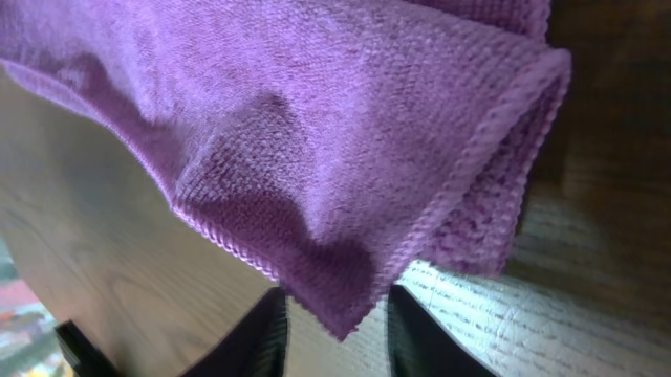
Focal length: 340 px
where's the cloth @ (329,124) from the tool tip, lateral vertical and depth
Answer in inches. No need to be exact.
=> Move the gripper 0 inches to the left, 2 inches up and 1 inch forward.
